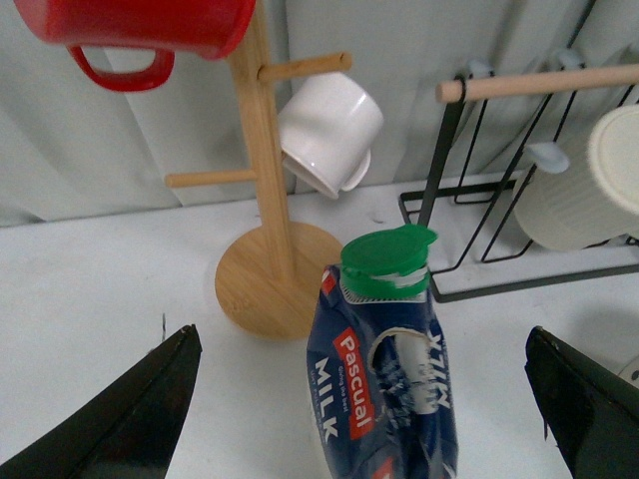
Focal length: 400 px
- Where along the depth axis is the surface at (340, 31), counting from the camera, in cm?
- I'd estimate 27.3 cm.
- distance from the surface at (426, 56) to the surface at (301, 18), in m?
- roughly 0.106 m
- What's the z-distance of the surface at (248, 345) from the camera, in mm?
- 338 mm from the camera.
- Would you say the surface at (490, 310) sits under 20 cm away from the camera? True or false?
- False.
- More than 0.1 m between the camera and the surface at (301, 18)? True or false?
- True.
